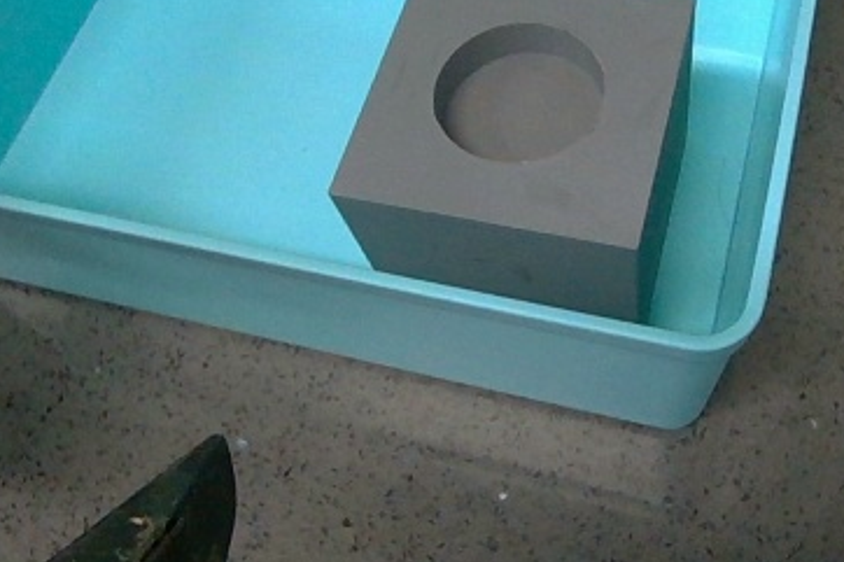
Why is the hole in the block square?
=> The hole in the block is actually round, not square.
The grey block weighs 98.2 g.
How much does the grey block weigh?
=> 98.2 g
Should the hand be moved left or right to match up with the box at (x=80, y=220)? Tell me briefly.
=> With respect to the fingers, the box at (x=80, y=220) is located on the left.
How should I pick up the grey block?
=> Grip it firmly by two opposite sides and lift it straight up, clear of the rim around it.
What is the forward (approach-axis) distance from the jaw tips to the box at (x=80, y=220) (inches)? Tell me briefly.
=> The gripper's remaining advance to be level with the box at (x=80, y=220) is 5.6 inches.
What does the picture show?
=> A grey block with a recess in its top sits in a turquoise tray on a speckled surface, with a dark pointed gripper tip at the lower left.
